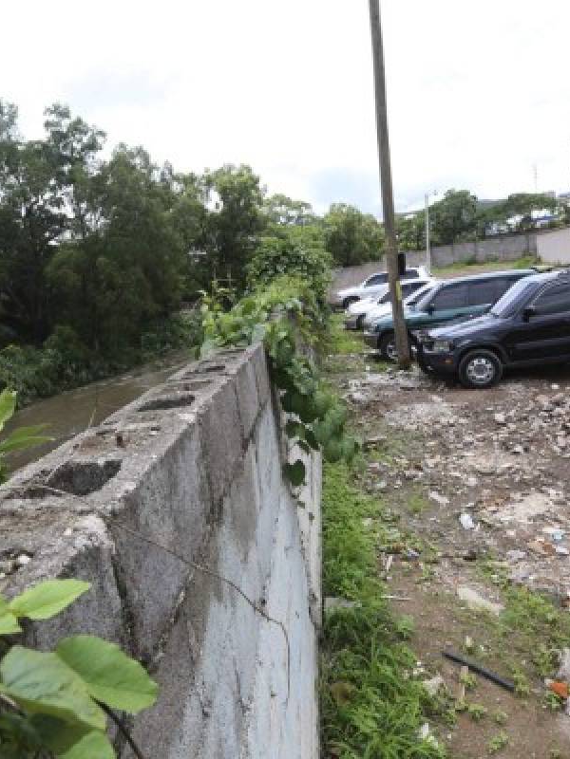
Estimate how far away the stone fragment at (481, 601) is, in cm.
406.2
